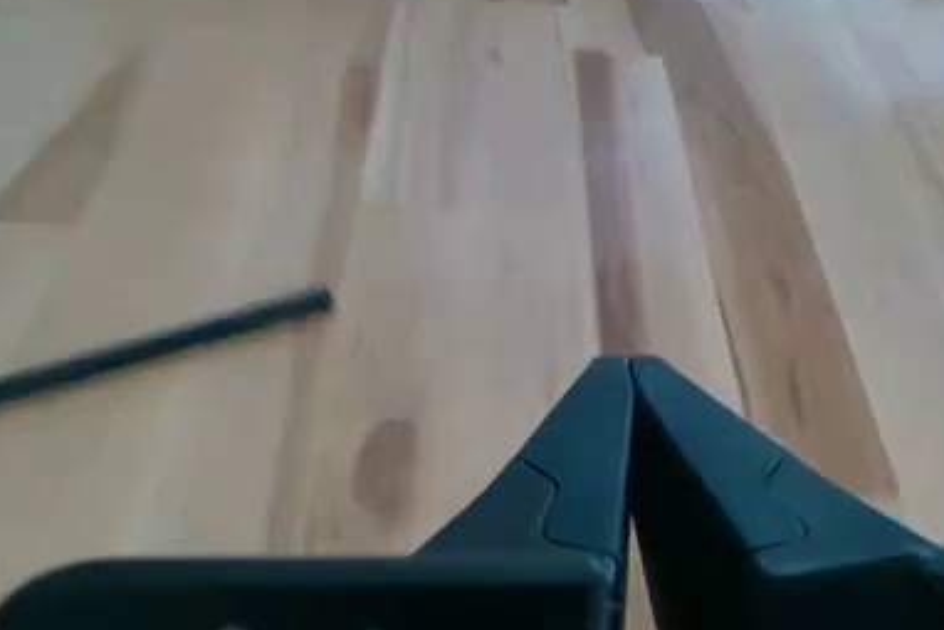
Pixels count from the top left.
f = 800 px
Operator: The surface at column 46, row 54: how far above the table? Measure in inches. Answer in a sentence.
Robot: Relative to the table, the height of the surface at column 46, row 54 is 0.0 in.
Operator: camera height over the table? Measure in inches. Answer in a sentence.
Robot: The camera is 8.4 in above the table.
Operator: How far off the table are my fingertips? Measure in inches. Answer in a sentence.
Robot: The tool tip's height over the table is 4.8 in.
